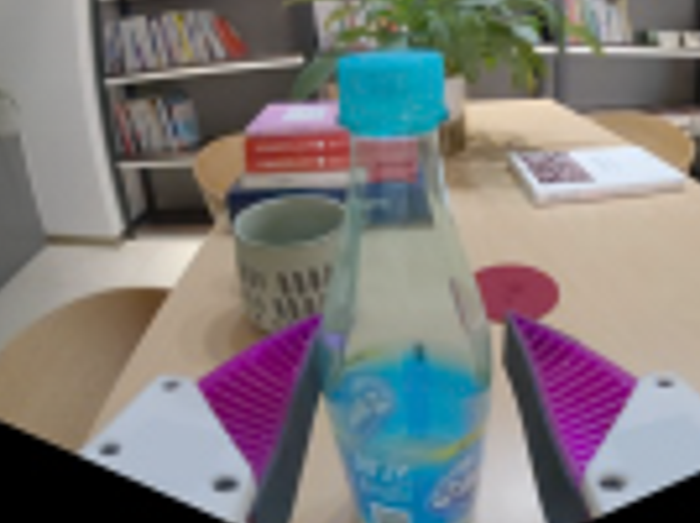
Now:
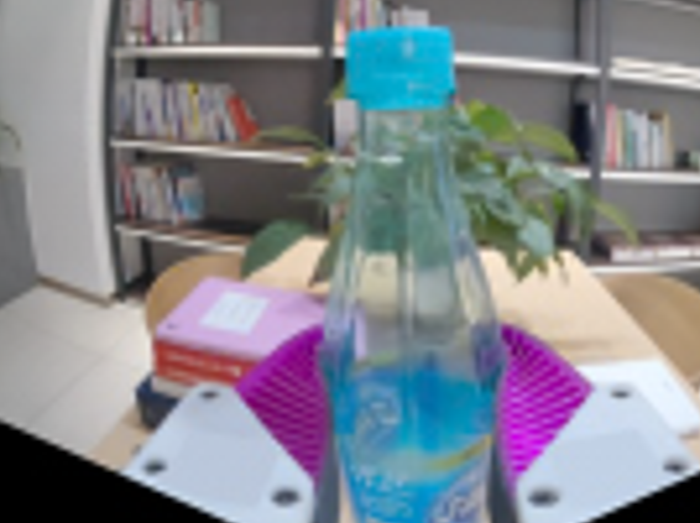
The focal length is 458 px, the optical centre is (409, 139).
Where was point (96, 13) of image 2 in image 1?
out of view
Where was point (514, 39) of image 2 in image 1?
out of view
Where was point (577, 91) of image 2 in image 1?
out of view
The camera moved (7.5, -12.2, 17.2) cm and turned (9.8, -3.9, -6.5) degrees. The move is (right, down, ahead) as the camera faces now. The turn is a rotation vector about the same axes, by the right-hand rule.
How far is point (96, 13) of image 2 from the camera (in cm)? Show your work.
In image 1: out of view, so can't triangulate
Estimated depth ≈ 167.1 cm
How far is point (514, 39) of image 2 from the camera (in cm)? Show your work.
In image 1: out of view, so can't triangulate
Estimated depth ≈ 201.3 cm
